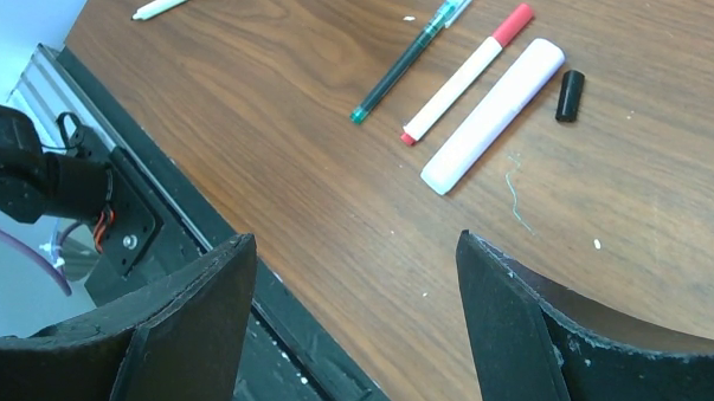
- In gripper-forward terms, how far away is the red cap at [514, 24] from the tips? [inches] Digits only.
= 7.9
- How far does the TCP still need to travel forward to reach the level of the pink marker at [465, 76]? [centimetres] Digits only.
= 18.3
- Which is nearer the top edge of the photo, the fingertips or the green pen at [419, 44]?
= the green pen at [419, 44]
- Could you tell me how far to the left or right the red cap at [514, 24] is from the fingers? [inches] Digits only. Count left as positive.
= -4.2
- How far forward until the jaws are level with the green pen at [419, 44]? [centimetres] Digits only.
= 22.2
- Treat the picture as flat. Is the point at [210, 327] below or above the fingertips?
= below
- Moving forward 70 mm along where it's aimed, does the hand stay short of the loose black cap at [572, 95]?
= yes
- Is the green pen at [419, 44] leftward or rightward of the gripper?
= right
